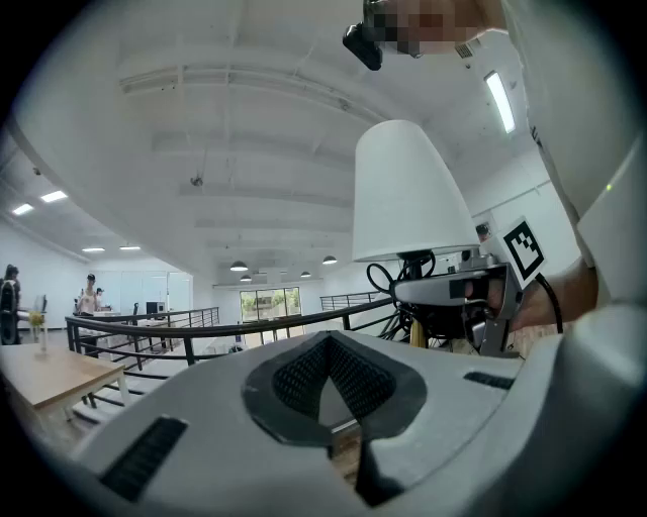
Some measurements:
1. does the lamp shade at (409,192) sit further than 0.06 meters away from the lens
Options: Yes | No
Yes
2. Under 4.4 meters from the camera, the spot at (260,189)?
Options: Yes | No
Yes
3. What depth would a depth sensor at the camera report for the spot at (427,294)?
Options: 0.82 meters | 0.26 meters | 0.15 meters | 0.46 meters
0.15 meters
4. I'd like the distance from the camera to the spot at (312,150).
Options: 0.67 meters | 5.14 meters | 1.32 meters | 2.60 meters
2.60 meters
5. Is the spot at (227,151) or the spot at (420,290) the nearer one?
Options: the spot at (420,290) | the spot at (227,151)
the spot at (420,290)
